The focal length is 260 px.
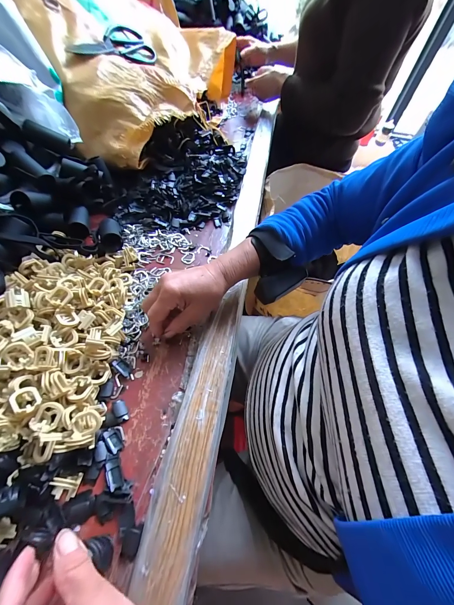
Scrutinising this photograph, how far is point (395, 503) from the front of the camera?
121mm

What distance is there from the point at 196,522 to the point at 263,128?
0.809 metres

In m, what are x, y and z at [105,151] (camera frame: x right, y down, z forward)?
(-0.229, -0.285, 0.483)

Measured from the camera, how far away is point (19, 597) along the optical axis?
15.1 cm

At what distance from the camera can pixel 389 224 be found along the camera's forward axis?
201 millimetres

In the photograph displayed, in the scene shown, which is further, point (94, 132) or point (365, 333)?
point (94, 132)

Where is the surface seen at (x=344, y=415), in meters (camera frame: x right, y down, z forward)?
(0.072, 0.069, 0.156)

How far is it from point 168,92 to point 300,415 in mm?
638

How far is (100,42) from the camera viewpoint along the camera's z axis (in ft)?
1.666

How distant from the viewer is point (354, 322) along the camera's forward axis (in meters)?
0.165

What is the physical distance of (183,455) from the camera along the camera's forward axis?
248mm

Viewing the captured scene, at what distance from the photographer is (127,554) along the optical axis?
21.3cm

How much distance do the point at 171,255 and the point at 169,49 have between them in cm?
52.0

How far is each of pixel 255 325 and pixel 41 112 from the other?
50.0 centimetres

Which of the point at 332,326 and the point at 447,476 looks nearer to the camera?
the point at 447,476

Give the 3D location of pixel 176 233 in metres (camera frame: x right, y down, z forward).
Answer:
(-0.086, -0.119, 0.439)

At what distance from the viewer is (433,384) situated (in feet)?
0.418

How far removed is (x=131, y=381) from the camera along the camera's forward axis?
0.300 metres

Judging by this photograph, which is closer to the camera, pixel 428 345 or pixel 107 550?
pixel 428 345

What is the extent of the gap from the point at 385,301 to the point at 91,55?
666 millimetres

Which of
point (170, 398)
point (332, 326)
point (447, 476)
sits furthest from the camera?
point (170, 398)

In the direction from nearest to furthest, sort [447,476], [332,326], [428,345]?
[447,476] < [428,345] < [332,326]
